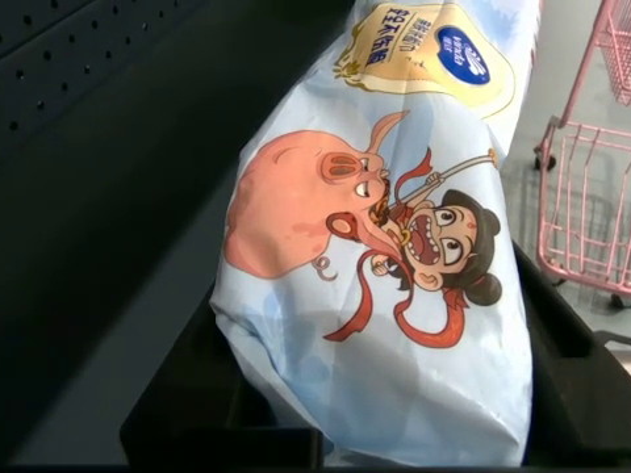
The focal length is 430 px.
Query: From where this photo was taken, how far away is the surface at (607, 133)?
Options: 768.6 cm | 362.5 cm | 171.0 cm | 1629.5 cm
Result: 171.0 cm
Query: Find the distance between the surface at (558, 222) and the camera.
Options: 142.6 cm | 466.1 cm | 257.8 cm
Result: 142.6 cm
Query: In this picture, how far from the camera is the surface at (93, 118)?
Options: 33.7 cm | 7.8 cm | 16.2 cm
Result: 33.7 cm
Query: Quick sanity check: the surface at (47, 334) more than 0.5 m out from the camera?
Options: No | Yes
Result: No
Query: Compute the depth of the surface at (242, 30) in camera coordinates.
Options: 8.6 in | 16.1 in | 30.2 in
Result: 16.1 in
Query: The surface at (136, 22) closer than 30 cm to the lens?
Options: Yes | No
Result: No
